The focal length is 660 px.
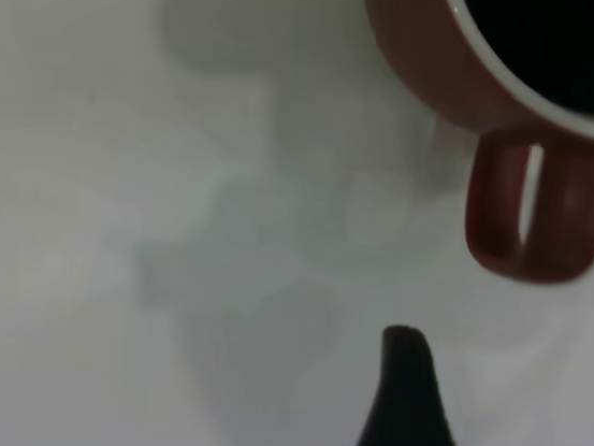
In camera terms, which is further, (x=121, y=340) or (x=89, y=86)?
(x=121, y=340)

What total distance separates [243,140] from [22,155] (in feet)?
0.244

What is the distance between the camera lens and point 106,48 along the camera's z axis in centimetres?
21.7

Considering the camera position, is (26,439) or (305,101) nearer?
(305,101)

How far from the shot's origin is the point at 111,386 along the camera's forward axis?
0.801ft

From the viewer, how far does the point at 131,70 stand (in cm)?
21.8

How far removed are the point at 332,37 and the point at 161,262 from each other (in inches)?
3.81

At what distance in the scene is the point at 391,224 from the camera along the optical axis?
22.6 centimetres

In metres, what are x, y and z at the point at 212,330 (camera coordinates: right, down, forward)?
(-0.030, 0.039, 0.238)

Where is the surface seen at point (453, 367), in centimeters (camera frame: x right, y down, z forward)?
(5.7, 5.2, 23.8)

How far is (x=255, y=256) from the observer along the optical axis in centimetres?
23.1

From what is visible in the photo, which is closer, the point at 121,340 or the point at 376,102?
the point at 376,102

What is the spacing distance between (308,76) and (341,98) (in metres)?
0.013

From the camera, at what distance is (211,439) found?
24.8 cm

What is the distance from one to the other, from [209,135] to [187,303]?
61 millimetres

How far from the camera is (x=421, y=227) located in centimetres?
22.6

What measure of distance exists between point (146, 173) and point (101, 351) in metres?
0.068

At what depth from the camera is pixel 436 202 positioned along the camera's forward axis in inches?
8.82

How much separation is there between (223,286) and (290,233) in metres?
0.031

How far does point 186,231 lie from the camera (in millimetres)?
230

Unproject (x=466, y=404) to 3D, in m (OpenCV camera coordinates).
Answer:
(0.062, 0.067, 0.241)
